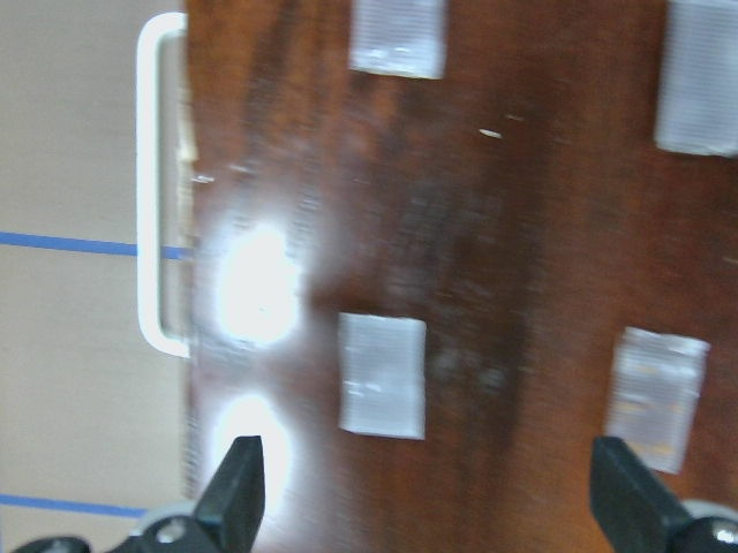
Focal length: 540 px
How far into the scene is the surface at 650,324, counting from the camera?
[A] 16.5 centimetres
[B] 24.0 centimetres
B
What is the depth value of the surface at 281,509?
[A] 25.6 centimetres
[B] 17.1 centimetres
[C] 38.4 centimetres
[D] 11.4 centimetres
A
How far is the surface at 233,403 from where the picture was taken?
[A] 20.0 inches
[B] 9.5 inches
B
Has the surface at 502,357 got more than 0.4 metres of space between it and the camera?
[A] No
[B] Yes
A
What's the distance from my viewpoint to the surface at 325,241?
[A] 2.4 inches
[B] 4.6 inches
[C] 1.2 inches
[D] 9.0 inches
D
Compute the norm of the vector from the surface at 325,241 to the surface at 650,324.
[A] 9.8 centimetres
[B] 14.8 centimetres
B
